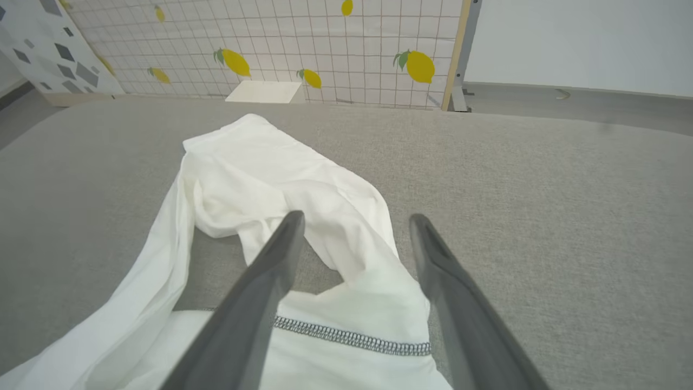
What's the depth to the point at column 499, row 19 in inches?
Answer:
31 inches
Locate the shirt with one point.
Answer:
column 260, row 167
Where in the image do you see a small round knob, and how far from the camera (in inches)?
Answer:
I don't see a small round knob.
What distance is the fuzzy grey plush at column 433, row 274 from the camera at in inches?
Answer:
I'd need a view that shows the fuzzy grey plush, and this one doesn't.
